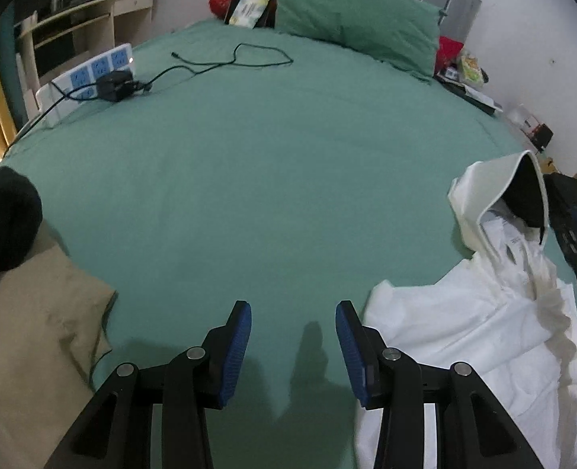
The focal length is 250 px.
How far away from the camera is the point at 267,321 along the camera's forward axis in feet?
0.458

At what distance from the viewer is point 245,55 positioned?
42.5 centimetres

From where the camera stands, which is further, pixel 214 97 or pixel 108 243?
pixel 214 97

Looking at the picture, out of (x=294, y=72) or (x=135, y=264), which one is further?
(x=294, y=72)

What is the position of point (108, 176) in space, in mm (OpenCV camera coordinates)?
(-166, -54, 178)

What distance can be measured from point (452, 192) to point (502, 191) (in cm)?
8.1

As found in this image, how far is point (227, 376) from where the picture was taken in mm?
70

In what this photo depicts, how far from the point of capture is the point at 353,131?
28.8 centimetres

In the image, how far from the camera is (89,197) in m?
0.162

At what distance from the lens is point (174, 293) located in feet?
0.451

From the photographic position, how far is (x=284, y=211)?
18.9cm

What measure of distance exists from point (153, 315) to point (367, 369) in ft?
0.401

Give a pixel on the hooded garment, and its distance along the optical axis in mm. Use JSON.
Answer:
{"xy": [477, 325], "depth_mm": 148}

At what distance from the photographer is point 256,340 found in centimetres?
13.2

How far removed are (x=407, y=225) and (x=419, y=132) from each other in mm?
239

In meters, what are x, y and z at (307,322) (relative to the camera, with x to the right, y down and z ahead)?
(0.011, 0.053, 0.143)

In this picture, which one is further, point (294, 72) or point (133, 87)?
point (294, 72)

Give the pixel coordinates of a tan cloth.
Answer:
[28, 341]

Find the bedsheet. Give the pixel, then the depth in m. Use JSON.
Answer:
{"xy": [276, 173], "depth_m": 0.213}

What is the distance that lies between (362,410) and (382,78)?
0.669 metres
